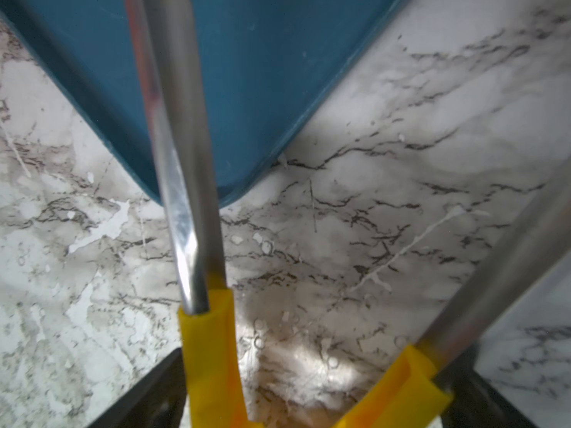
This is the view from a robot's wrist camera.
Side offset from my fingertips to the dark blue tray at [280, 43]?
left: 0.5 inches
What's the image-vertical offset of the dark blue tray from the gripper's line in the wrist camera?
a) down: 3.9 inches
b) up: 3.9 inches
b
